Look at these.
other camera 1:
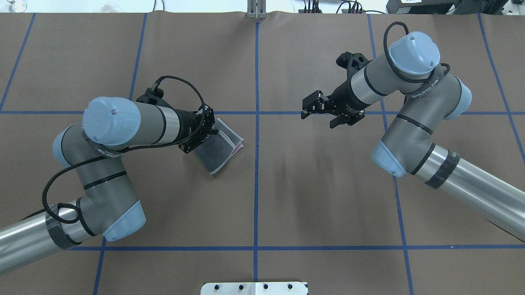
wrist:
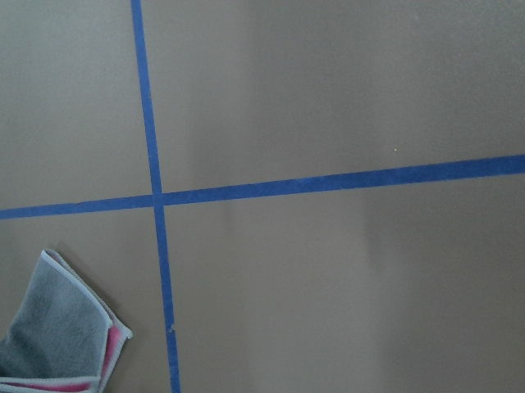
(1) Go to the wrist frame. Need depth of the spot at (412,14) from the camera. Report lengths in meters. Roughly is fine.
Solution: The spot at (412,14) is at a depth of 0.22 m.
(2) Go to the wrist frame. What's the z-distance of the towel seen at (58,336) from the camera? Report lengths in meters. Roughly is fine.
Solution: The depth of the towel seen at (58,336) is 0.36 m.
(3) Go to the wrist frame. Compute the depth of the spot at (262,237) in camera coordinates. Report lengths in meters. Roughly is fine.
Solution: The depth of the spot at (262,237) is 0.27 m.
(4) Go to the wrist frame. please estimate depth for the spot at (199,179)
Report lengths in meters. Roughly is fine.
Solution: The spot at (199,179) sits 0.29 m from the camera.
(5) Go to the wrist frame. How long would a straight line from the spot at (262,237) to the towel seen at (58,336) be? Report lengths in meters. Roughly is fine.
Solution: The actual distance between the spot at (262,237) and the towel seen at (58,336) is close to 0.24 m.
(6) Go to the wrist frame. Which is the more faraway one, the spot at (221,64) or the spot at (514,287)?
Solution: Depth comparison of the spot at (221,64) and the spot at (514,287): the farther is the spot at (221,64).
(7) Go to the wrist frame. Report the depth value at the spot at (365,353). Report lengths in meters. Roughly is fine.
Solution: The range from the camera to the spot at (365,353) is 0.25 m.
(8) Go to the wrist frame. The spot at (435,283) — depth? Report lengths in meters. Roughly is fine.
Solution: The spot at (435,283) lies at roughly 0.22 m from the camera.
